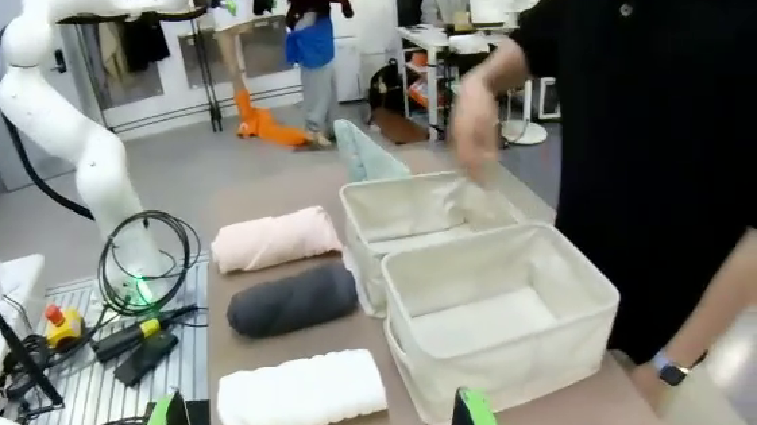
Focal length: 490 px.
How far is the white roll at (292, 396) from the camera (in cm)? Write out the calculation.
Physical size ≈ 21.5 cm
Edges: (217, 412), (380, 379)
Apparent size = √((380 - 217)² + (412 - 379)²) = 166 px
Distance = focal length · physical size / apparent size = 490 · 21.5 / 166 = 63.5 cm
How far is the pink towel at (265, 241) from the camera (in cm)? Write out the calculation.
Physical size ≈ 24.2 cm
Edges: (211, 254), (333, 227)
Apparent size = √((333 - 211)² + (254 - 227)²) = 125 px
Distance = focal length · physical size / apparent size = 490 · 24.2 / 125 = 94.9 cm
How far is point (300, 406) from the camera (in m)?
0.60
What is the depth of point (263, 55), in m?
4.24
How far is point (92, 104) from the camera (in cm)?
390.4
